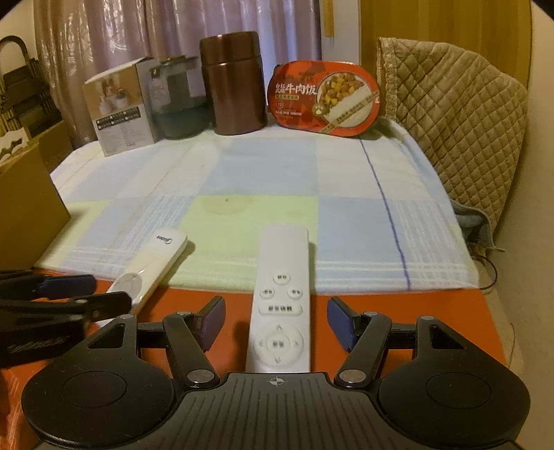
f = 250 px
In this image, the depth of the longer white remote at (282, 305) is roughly 15.7 cm.
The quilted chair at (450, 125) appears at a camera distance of 41.8 cm.
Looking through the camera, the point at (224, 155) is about 38.2 cm away.
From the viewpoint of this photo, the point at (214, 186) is 32.0 cm away.
